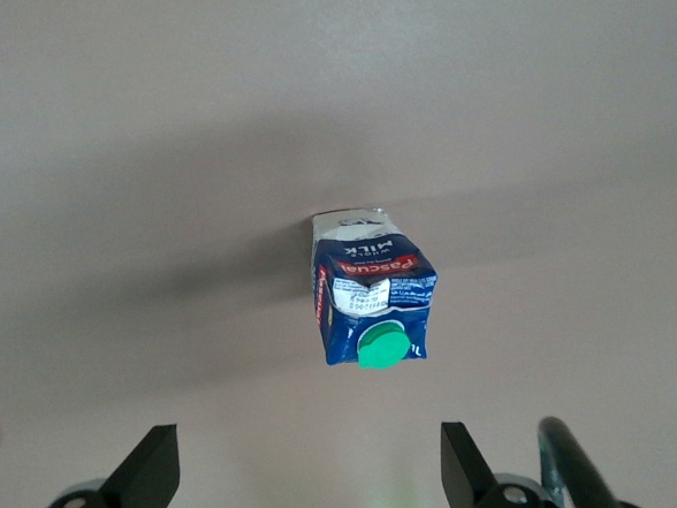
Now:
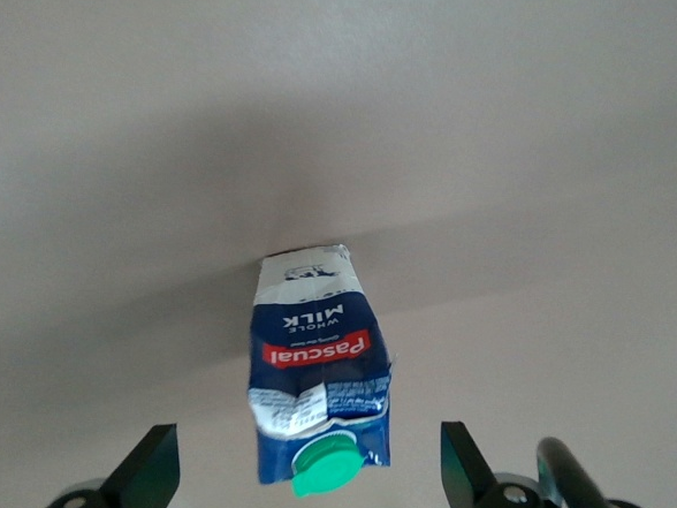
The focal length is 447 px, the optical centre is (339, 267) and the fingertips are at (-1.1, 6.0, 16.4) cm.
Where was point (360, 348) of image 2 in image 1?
[410, 265]
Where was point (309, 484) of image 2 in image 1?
[370, 357]
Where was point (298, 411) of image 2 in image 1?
[370, 296]
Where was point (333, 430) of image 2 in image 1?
[390, 317]
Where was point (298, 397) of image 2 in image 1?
[369, 287]
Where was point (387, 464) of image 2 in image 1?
[424, 358]
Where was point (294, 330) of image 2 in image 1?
[354, 255]
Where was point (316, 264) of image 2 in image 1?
[363, 217]
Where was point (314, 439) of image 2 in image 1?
[377, 323]
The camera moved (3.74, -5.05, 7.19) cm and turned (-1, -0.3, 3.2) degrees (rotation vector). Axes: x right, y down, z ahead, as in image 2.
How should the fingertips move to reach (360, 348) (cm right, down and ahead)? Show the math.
Same point in image 1: (410, 265)
Lens distortion: small
Corrected for the turn = (410, 265) rotated by (1, 0.3, -3.2) degrees = (412, 253)
Parallax in y = 253 − 348 = -95 px
Pixels from centre = 253 − 267 = -14 px
Depth = (focal length × move down − pixels from centre × move ahead) ÷ parallax = (447 × (-5.05) − (-14) × 7.19) ÷ (-95) = (-2257.35 − (-100.66)) ÷ (-95) = -2156.69 ÷ (-95) = 22.7 cm
Right of the camera = (x − centre x) × depth ÷ focal length = (360 − 339) × 22.7 ÷ 447 = 1.1 cm
Down from the camera = (y − centre y) × depth ÷ focal length = (348 − 267) × 22.7 ÷ 447 = 4.1 cm
From the fingertips = (right, down, depth) − fingertips = (1.1, 4.1, 22.7) − (-1.1, 6.0, 16.4) = (2.2, -1.9, 6.3) cm
Is that point where the fingertips would close? no
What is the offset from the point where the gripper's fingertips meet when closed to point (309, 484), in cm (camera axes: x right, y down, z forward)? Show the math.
Same point in image 1: (370, 357)
Lens distortion: small
Corrected for the turn = (370, 357) rotated by (1, 0.3, -3.2) degrees = (377, 347)
Parallax in y = 347 − 484 = -137 px
Pixels from centre = 347 − 267 = 80 px
Depth = (focal length × move down − pixels from centre × move ahead) ÷ parallax = (447 × (-5.05) − 80 × 7.19) ÷ (-137) = (-2257.35 − 575.2) ÷ (-137) = -2832.55 ÷ (-137) = 20.7 cm
Right of the camera = (x − centre x) × depth ÷ focal length = (309 − 339) × 20.7 ÷ 447 = -1.4 cm
Down from the camera = (y − centre y) × depth ÷ focal length = (484 − 267) × 20.7 ÷ 447 = 10.0 cm
From the fingertips = (right, down, depth) − fingertips = (-1.4, 10.0, 20.7) − (-1.1, 6.0, 16.4) = (-0.3, 4.0, 4.3) cm
Is that point where the fingertips would close? no
